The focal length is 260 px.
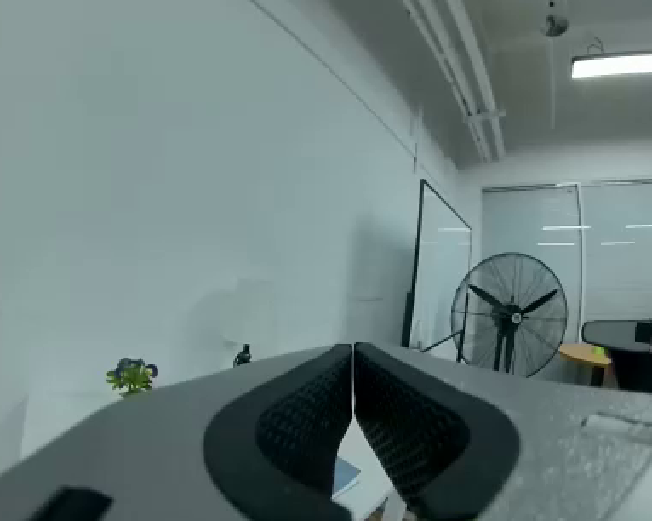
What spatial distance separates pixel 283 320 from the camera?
102.1 centimetres

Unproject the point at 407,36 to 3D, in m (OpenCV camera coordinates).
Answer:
(0.706, -2.016, 1.703)

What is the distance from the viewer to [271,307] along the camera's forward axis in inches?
30.81

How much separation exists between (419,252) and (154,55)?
131.4 cm

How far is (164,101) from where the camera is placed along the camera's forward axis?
23.98 inches

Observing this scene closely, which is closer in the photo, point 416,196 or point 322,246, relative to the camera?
point 322,246

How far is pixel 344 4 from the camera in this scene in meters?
1.14

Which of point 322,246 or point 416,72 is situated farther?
point 416,72

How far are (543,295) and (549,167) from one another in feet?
6.26

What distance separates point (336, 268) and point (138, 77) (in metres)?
1.05

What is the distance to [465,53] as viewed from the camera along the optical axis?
1377 mm

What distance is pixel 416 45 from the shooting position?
178.6cm

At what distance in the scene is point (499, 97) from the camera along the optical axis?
2.43 meters

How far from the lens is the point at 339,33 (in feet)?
3.78

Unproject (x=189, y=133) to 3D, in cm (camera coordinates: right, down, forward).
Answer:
(-42.7, -36.9, 68.6)

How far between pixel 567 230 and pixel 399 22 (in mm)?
2664

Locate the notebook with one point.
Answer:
[348, 474]

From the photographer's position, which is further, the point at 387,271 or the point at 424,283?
the point at 387,271
